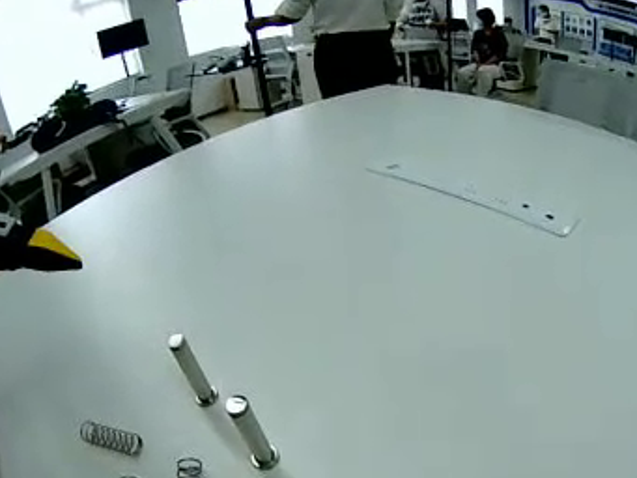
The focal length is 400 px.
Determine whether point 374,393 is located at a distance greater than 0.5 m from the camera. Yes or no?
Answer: No.
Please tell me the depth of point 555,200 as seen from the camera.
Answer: Roughly 0.441 m.
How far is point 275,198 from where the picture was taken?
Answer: Roughly 0.516 m.
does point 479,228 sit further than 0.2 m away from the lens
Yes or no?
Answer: Yes.
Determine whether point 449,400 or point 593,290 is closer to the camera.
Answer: Point 449,400.
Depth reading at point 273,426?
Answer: Roughly 0.227 m.
